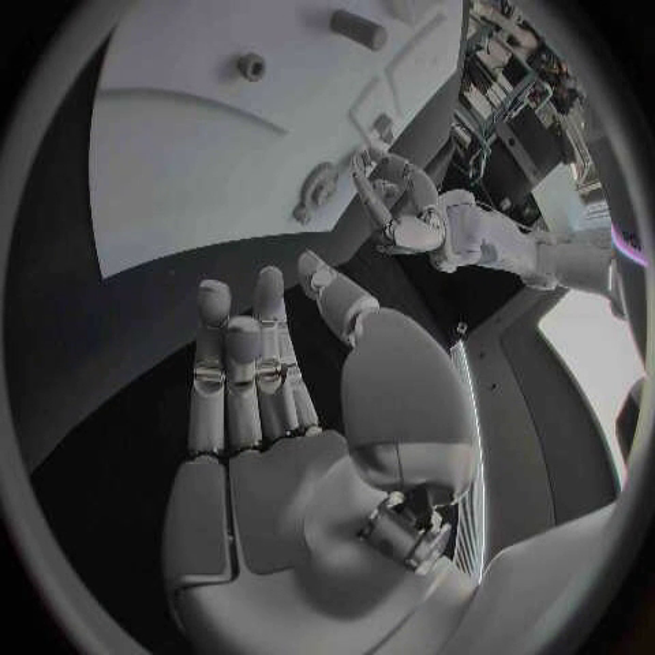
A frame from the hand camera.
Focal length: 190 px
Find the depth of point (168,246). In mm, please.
125mm
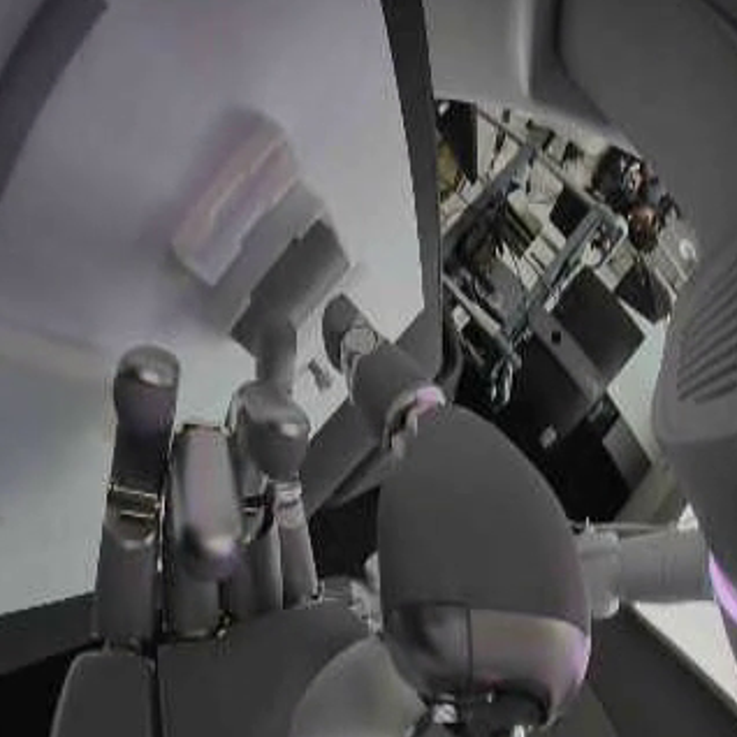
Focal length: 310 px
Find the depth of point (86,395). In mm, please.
97mm
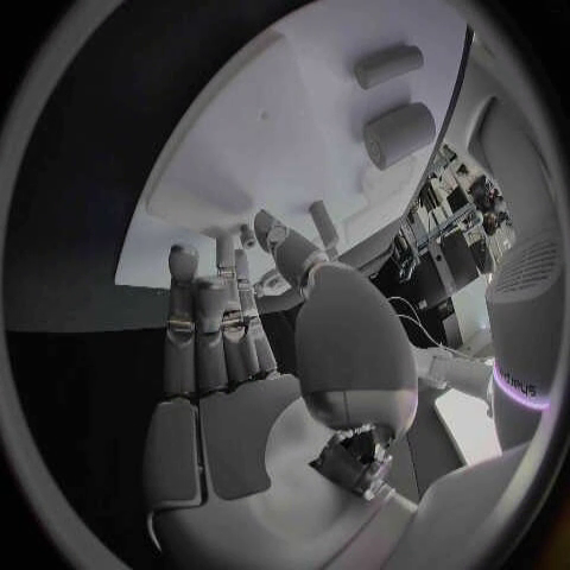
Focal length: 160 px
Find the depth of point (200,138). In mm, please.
64mm
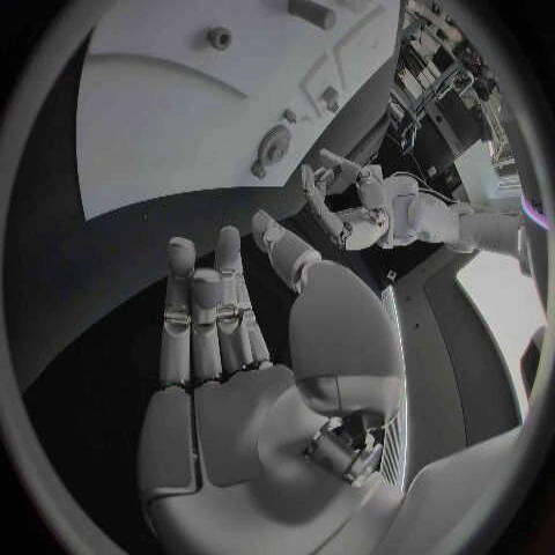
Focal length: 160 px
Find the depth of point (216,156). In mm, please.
163mm
